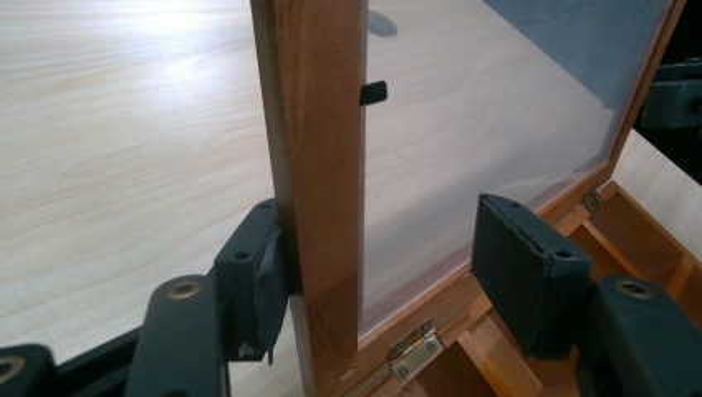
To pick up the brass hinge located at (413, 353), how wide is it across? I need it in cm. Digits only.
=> 1.2
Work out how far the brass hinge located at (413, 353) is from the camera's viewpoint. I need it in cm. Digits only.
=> 12.2
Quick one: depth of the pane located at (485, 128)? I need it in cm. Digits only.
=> 11.2
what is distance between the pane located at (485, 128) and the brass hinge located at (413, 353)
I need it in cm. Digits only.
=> 7.8
